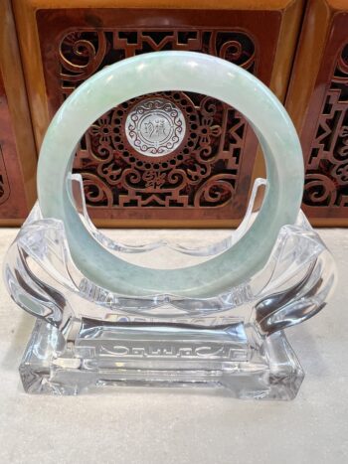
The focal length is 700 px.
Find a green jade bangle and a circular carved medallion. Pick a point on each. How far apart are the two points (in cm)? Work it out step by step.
Green jade bangle: pixel (155, 81), depth: about 19.1 cm
Circular carved medallion: pixel (155, 127), depth: about 25.8 cm
Offset across the image: about 0.3 cm
Depth offset = 25.8 - 19.1 = 6.7 cm
Straight-line distance = sqrt(offset across the image^2 + depth offset^2) = sqrt(0.3^2 + 6.7^2) = 6.7 cm
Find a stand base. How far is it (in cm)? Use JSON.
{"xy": [160, 361], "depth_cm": 21.0}
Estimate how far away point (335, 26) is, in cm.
23.7
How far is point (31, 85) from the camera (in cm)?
24.9
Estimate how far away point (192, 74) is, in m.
0.190
